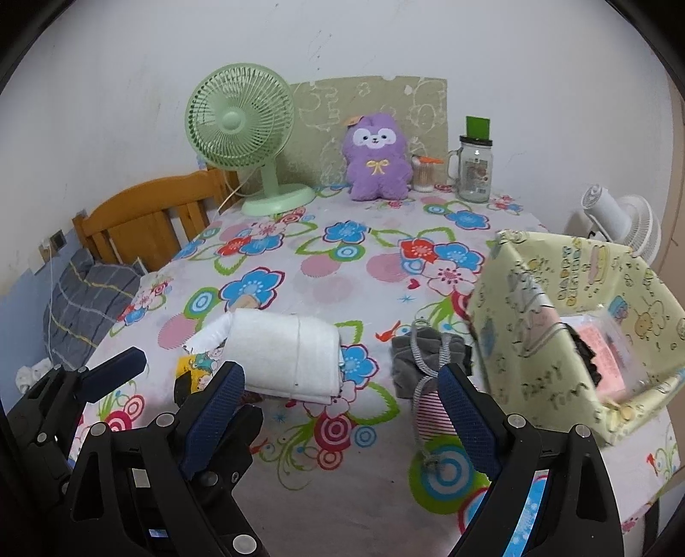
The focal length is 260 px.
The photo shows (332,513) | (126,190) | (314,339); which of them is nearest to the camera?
(332,513)

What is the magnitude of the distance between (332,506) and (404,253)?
0.973 ft

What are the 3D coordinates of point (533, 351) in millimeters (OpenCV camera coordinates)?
(102, 31, 111)

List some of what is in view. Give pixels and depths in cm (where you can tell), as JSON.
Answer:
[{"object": "folded white cloth", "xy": [283, 356], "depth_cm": 18.3}, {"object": "pink packet", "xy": [600, 347]}, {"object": "white fan", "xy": [621, 223]}, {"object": "pale yellow patterned fabric bin", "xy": [524, 336], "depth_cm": 12.2}, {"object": "purple plush", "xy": [377, 159], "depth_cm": 47.8}]

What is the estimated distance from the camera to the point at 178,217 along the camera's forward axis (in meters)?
0.73

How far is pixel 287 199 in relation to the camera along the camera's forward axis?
20.56 inches

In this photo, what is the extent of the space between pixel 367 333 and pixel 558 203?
2.513 feet

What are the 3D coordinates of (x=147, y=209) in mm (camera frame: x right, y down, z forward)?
(-650, -283, 683)

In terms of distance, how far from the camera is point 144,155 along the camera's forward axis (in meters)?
0.59

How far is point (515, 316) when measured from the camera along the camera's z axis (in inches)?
5.29

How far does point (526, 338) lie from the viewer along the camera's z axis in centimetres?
12.0

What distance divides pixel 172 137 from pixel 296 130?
39.3cm

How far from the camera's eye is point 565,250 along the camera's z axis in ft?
0.52

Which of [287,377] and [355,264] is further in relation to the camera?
[355,264]

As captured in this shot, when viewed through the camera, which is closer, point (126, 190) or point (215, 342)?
point (215, 342)

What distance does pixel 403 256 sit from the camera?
1.100 ft

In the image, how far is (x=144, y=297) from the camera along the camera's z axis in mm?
327

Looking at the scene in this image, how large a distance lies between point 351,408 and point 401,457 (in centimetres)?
5.3
